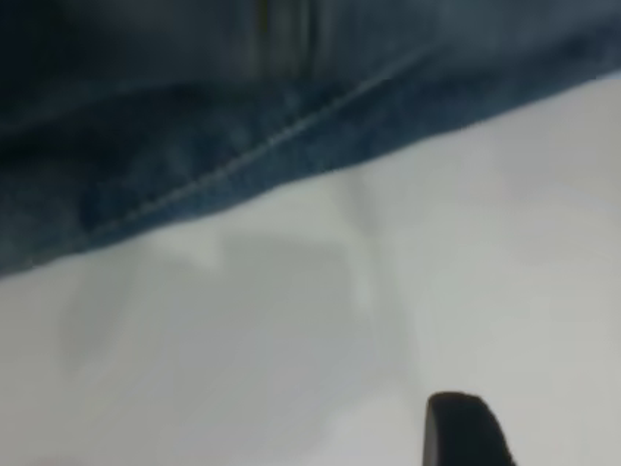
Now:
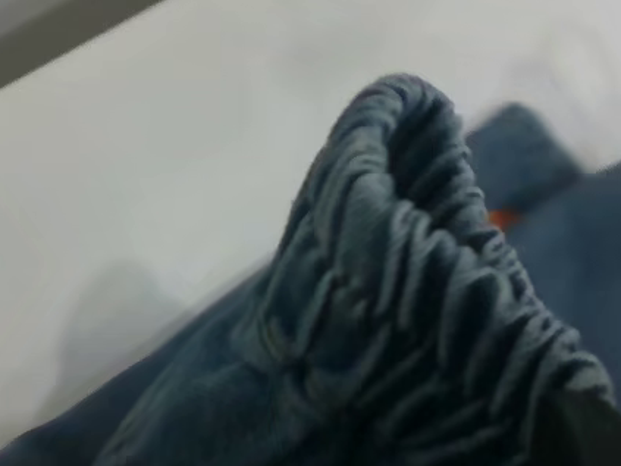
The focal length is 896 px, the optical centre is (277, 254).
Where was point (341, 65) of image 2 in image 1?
out of view
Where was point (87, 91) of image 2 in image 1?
out of view
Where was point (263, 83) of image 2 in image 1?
out of view
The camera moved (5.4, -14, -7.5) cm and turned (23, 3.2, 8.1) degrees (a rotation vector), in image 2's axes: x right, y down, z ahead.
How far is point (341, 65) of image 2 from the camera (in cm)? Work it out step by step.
Same point in image 1: out of view, so can't triangulate
Depth by eye ≈ 41.7 cm
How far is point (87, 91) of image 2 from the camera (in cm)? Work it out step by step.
Same point in image 1: out of view, so can't triangulate
Depth by eye ≈ 37.2 cm
